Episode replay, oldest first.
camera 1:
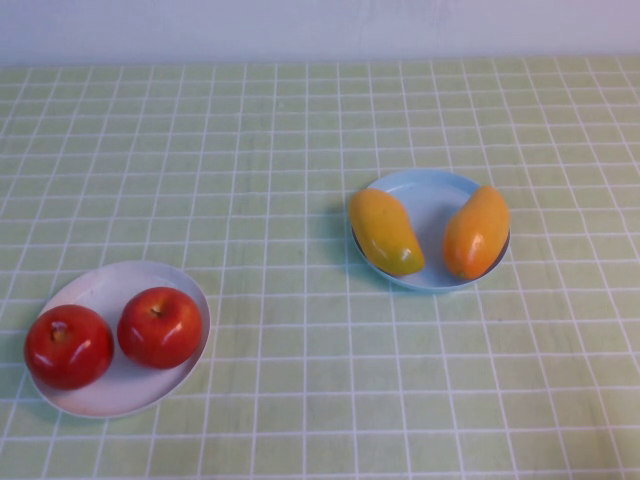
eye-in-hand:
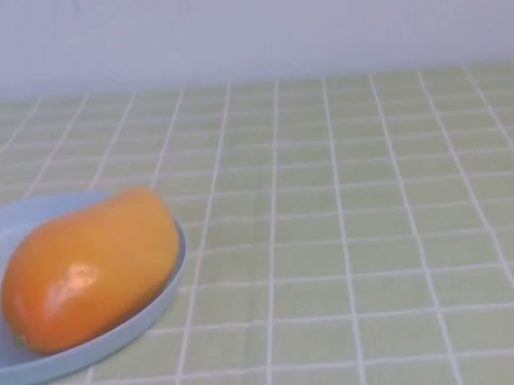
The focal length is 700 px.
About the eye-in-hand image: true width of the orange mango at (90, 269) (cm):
7.1
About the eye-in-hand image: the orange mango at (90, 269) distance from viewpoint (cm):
38.2
